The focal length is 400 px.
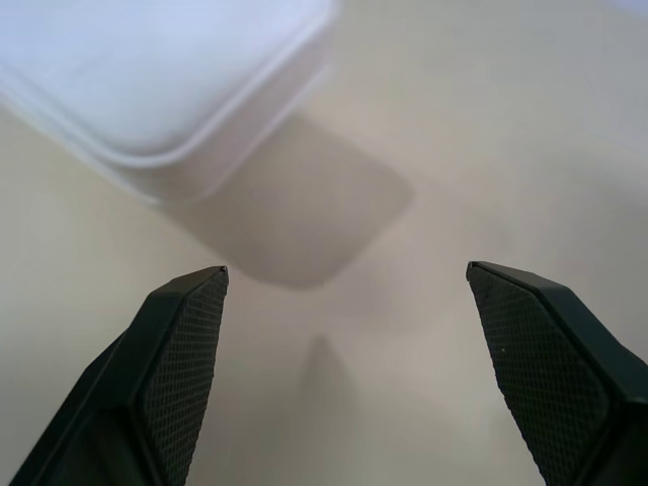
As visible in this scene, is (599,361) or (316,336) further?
(316,336)

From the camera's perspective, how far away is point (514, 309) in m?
0.080

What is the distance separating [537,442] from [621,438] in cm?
1.8

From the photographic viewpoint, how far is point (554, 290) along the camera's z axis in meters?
0.074

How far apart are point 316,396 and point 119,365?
81mm

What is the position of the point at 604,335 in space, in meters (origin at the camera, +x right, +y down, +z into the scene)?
(0.047, 0.015, 0.064)

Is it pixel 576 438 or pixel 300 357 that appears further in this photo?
pixel 300 357

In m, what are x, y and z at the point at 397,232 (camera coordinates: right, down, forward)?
(0.035, -0.005, 0.178)

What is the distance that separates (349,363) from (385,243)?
0.057m

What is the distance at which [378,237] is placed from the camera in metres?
0.175

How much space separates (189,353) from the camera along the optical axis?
73 mm

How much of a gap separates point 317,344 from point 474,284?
6.3 cm

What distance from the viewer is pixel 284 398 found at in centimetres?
12.5

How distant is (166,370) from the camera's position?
0.208 feet

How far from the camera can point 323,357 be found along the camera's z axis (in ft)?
0.457

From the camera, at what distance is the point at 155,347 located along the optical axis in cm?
6.3

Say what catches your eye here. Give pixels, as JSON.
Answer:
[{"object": "box", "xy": [153, 91]}]
